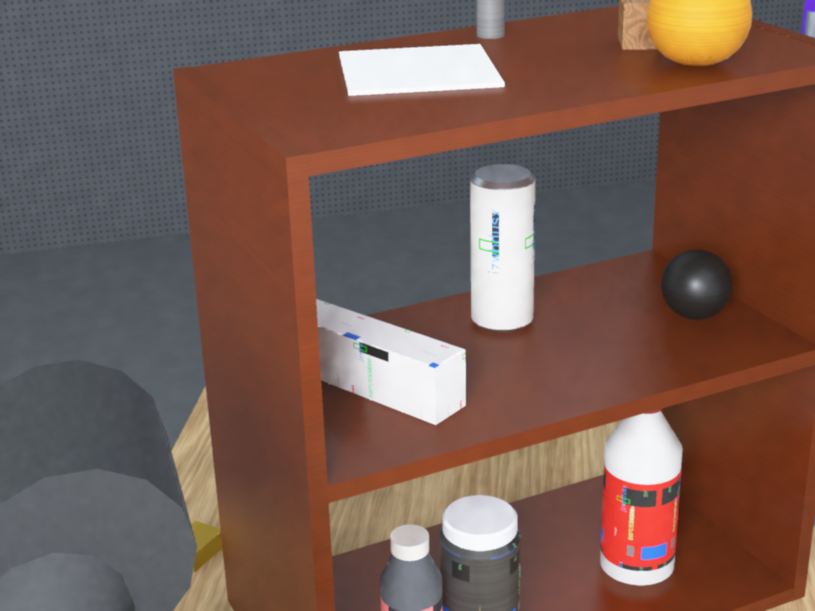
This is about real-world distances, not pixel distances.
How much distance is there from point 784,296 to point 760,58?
0.728ft

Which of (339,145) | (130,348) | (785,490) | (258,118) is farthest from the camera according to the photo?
(130,348)

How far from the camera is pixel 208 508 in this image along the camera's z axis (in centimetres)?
135.3

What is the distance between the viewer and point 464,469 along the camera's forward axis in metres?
1.406

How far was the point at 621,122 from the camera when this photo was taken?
422.9 centimetres

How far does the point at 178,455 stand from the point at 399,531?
464 mm

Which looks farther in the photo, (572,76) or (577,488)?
(577,488)

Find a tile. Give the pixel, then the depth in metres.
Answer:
[418,69], 0.977 metres

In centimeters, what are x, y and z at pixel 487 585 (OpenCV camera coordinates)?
(6.4, 22.3, 106.5)

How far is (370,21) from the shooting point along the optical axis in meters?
3.897

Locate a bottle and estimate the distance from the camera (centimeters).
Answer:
(411, 574), 104.0 centimeters

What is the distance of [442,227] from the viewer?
4021 millimetres

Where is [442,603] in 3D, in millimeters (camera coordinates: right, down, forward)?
(28, 238, 1067)

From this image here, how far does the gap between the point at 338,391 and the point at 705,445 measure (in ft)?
1.346

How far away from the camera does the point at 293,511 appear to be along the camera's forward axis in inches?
37.79

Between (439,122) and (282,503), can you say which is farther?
(282,503)

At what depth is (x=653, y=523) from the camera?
117.1 cm

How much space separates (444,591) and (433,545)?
0.563ft

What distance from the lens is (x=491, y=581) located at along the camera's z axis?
1064 millimetres
